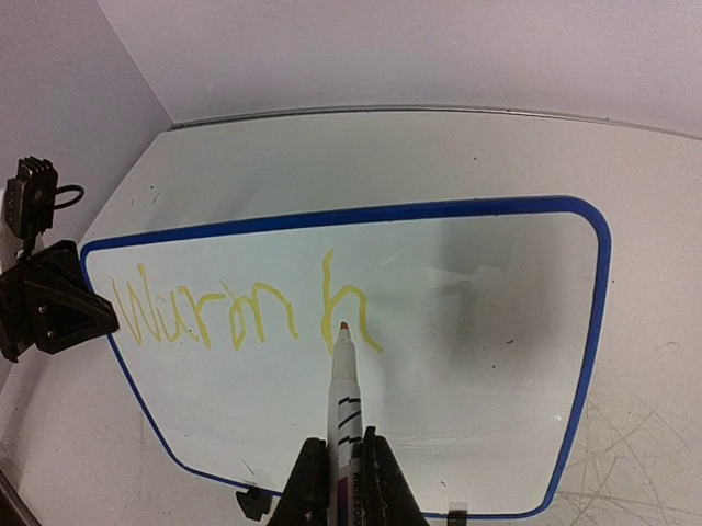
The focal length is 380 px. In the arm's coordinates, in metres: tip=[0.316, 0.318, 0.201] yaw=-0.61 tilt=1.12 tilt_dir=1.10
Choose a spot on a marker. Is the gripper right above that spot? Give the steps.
Marker: at (343, 384)
Spot straight below the gripper: (410, 479)
Gap right in the picture ~ -0.004 m
Gap up in the picture ~ 0.023 m
Picture right, in the arm's axes = (cos(yaw), sin(yaw)) = (cos(-0.61), sin(-0.61)) = (0.820, -0.573)
Picture up, in the arm's axes = (-sin(yaw), cos(yaw)) = (0.573, 0.820)
Move = gap right * picture right + gap up * picture up = -0.004 * (0.820, -0.573) + 0.023 * (0.573, 0.820) = (0.010, 0.021) m
Target = tip + move = (0.316, 0.318) + (0.010, 0.021) = (0.326, 0.339) m
Distance to move = sqrt(0.010**2 + 0.021**2) = 0.023 m
Lined up (within 0.02 m)? 0.023 >= 0.02, so no
